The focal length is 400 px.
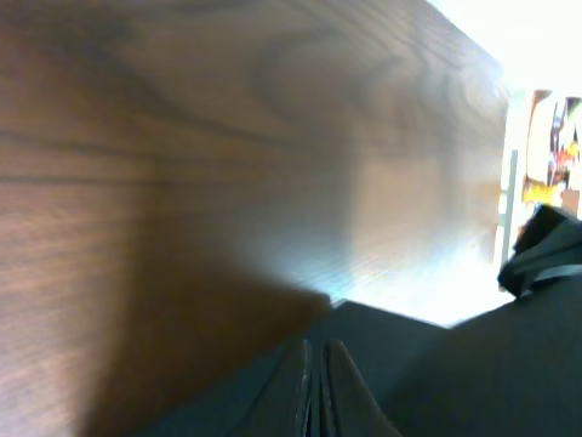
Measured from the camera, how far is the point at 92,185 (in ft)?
0.509

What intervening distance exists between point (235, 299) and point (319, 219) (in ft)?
0.299

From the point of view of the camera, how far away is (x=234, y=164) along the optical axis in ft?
0.699

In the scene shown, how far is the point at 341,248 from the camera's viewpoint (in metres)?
0.314

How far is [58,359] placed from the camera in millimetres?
153

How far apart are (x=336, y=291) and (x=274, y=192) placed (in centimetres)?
11.6

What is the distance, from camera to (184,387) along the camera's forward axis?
0.667 feet

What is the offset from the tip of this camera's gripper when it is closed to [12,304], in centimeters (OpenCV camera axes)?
(-9.9, -0.5, 4.3)

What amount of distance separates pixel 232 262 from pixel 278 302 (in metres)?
0.054

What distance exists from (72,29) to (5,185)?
5.9cm

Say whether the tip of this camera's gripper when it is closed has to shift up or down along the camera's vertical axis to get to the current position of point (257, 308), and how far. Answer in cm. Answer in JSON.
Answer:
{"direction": "down", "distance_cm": 2.1}

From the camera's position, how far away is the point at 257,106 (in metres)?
0.221

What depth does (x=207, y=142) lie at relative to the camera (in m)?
0.197

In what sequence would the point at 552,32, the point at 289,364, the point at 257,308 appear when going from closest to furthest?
the point at 289,364 → the point at 257,308 → the point at 552,32

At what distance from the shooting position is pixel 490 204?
79.1 cm

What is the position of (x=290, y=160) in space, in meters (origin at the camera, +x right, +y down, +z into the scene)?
(0.000, -0.036, 0.250)

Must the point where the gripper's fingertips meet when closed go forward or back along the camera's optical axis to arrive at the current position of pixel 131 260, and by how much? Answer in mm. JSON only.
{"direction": "forward", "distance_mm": 77}

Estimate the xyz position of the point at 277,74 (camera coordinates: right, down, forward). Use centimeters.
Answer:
(-0.8, -8.4, 23.1)

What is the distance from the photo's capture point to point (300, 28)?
0.796 ft

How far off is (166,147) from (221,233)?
0.054m

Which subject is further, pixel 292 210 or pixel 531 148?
pixel 531 148

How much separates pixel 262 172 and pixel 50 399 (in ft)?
0.471

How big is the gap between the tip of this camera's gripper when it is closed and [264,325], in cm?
15.9

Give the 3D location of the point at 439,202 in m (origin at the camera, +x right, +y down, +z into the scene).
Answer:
(0.196, -0.021, 0.508)

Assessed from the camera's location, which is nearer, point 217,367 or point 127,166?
point 127,166

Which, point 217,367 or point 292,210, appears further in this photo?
point 292,210

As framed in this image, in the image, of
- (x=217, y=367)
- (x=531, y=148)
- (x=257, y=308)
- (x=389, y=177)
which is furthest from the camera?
(x=531, y=148)
